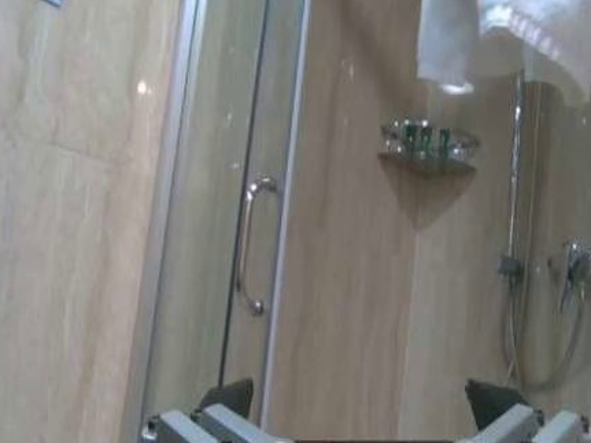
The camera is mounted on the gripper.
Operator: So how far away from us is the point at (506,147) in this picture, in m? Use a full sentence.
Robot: The point at (506,147) is at a depth of 1.241 metres.
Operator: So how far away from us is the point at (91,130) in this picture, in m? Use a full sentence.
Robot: The point at (91,130) is at a depth of 0.963 metres.
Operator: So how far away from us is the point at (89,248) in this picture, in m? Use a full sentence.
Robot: The point at (89,248) is at a depth of 0.953 metres.
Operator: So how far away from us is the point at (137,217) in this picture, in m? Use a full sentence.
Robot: The point at (137,217) is at a depth of 1.003 metres.
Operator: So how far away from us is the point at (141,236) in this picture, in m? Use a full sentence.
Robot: The point at (141,236) is at a depth of 1.007 metres.
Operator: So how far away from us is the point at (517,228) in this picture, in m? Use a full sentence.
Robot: The point at (517,228) is at a depth of 1.154 metres.
